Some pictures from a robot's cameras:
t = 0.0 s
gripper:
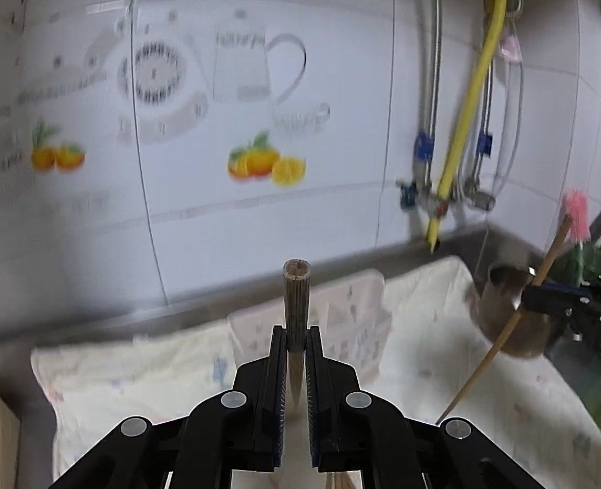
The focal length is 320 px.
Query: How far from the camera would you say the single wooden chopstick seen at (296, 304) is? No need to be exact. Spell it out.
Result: Eleven centimetres.
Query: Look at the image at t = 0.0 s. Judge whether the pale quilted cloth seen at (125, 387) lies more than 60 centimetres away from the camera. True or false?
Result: False.
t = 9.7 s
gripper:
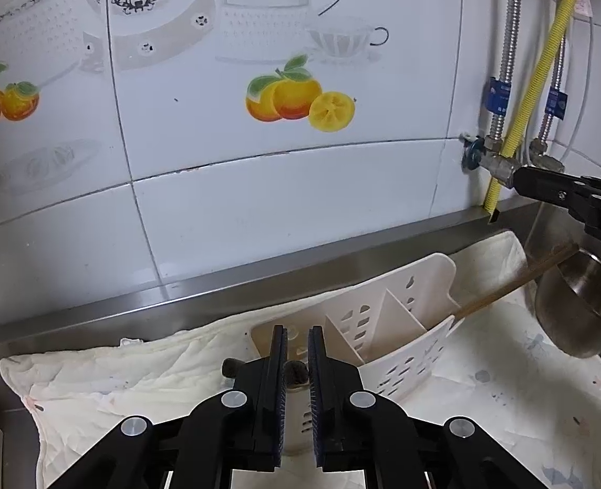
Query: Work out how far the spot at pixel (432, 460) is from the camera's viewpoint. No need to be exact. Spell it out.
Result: Six centimetres.
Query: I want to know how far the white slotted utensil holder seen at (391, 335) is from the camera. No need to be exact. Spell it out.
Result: Twenty-nine centimetres.
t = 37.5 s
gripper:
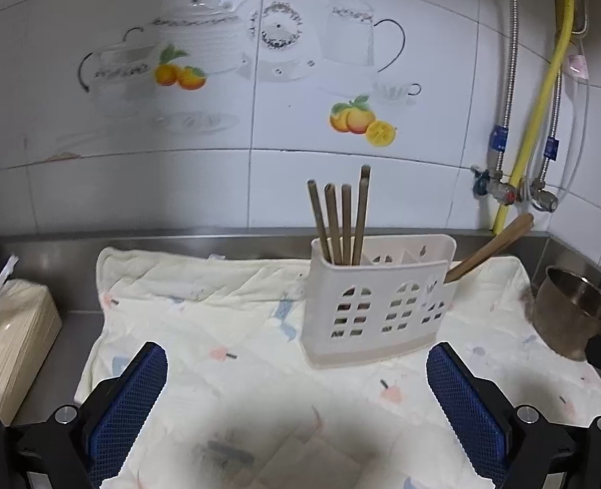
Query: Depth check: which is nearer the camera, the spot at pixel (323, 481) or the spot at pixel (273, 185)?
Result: The spot at pixel (323, 481).
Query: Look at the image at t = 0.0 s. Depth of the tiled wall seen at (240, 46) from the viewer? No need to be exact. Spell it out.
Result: Thirty centimetres.
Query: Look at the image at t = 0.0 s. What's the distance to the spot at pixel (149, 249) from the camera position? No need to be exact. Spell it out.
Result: Thirty-six centimetres.
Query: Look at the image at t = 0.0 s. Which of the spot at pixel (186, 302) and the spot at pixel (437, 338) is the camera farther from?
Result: The spot at pixel (437, 338).
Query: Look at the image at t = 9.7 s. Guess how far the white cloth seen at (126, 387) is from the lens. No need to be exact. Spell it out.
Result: Twenty-eight centimetres.
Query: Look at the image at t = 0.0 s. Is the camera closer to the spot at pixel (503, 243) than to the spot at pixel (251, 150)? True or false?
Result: False.
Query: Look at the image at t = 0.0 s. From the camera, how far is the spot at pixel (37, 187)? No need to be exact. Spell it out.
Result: Twenty-six centimetres.
